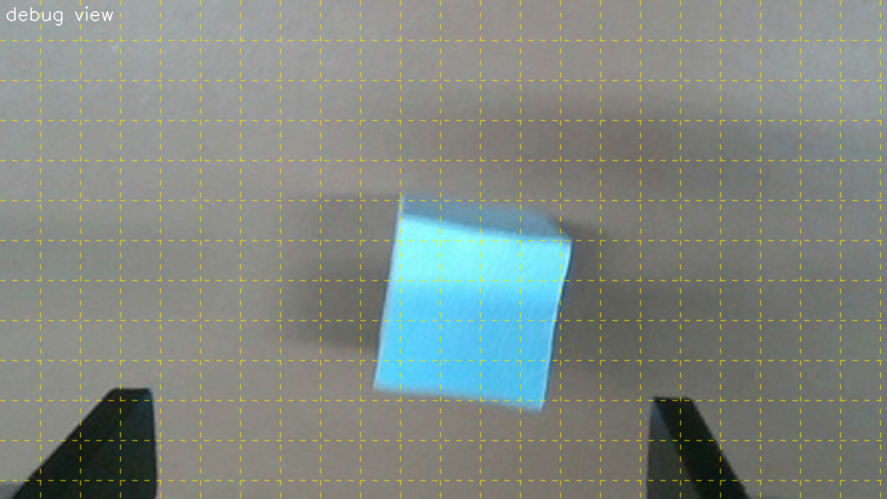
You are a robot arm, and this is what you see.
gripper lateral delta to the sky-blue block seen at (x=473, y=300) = 1.6 cm to the right
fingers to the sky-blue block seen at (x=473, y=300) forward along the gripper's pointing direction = 11.7 cm
